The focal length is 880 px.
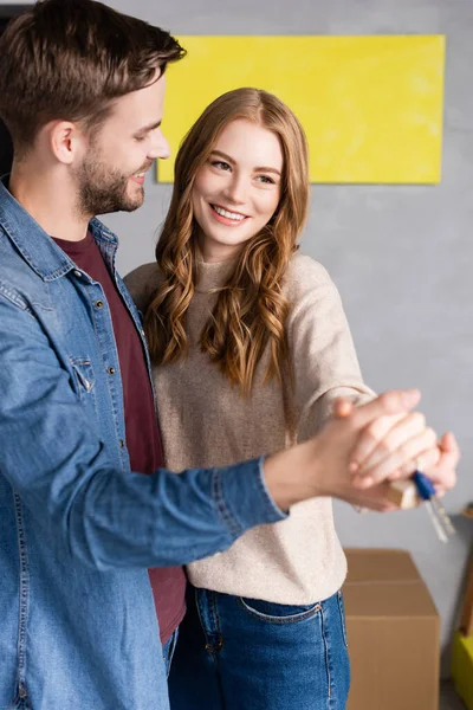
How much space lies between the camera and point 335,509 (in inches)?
110

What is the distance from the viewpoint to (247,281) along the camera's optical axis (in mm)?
1463

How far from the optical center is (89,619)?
115 cm

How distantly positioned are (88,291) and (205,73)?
59.4 inches

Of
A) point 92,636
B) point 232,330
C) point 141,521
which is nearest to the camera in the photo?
point 141,521

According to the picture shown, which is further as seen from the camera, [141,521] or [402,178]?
[402,178]

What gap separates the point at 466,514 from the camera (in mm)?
2734

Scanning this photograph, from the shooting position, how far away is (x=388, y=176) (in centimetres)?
259

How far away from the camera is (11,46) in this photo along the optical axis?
1158mm

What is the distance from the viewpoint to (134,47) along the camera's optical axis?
1.15m

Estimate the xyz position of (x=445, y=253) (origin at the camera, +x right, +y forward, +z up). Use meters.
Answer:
(0.64, 2.67, 0.31)

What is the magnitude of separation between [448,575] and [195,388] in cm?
174

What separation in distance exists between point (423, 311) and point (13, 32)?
70.6 inches

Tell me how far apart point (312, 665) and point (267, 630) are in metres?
0.10

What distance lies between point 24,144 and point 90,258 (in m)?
0.20

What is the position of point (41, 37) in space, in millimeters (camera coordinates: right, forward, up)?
(-255, 1148, 417)

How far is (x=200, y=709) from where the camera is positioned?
154 cm

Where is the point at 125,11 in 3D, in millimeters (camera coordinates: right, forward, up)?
(-322, 2551, 1001)

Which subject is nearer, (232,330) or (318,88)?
(232,330)

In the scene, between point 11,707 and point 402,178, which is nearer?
point 11,707

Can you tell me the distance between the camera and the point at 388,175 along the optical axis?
8.50ft

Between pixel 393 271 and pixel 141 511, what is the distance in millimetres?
1903

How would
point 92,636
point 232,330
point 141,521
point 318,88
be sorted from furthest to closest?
point 318,88 > point 232,330 > point 92,636 > point 141,521
